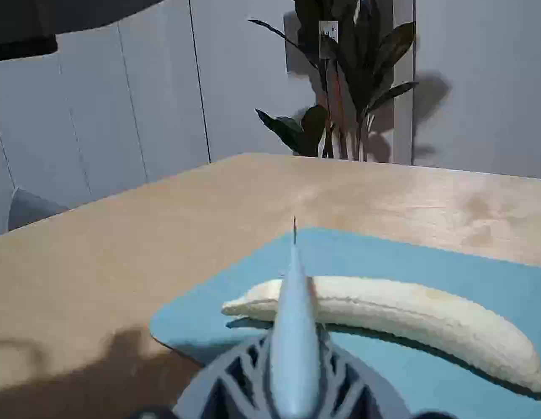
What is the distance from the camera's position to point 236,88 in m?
2.244

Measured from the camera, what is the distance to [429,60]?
1.559 metres

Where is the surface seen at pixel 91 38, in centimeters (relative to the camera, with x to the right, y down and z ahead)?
(-103.1, -98.4, 231.6)

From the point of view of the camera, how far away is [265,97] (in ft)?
6.971

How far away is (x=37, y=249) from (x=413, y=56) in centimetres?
155.7

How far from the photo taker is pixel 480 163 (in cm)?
154.3

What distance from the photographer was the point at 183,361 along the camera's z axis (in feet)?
0.736

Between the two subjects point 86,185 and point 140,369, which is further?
point 86,185

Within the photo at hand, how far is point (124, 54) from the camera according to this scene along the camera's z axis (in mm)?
2486

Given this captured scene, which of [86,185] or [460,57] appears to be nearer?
[460,57]

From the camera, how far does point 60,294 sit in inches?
12.41

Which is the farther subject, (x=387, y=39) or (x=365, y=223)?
(x=387, y=39)

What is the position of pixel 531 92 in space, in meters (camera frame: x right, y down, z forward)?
(0.922, -0.423, 1.348)

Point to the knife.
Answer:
[292, 335]

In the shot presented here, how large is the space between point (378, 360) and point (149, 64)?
2.486m

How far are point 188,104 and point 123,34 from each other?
23.59 inches

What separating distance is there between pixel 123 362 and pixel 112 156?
2.506 m

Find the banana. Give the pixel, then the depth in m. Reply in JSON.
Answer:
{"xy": [411, 319], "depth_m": 0.204}

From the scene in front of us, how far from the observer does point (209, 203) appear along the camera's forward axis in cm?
48.9
